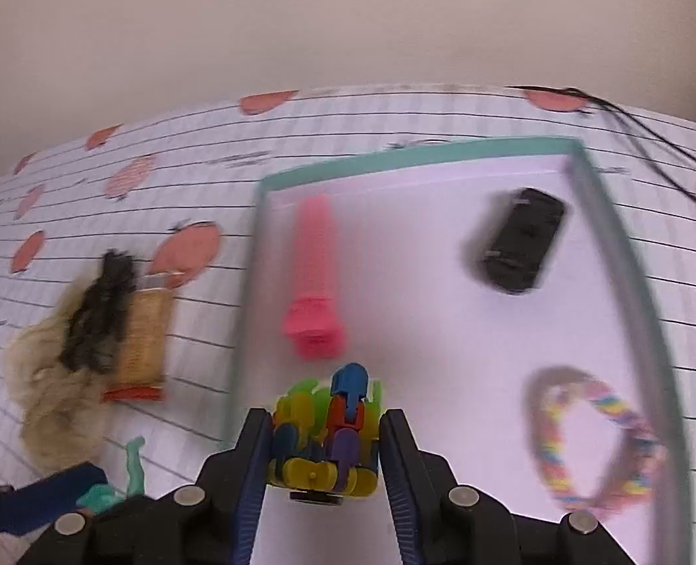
Q: I want the depth gap: how far behind the point at x=542, y=496 is the point at x=633, y=316? A rough figure will do.
A: Approximately 3 centimetres
Q: how far away is the point at x=172, y=298 from the camera in this shot
A rough figure will do.
A: Approximately 28 centimetres
Q: Ranking the point at x=235, y=247 and the point at x=579, y=206 by distance from the camera, which comes out farther?
A: The point at x=235, y=247
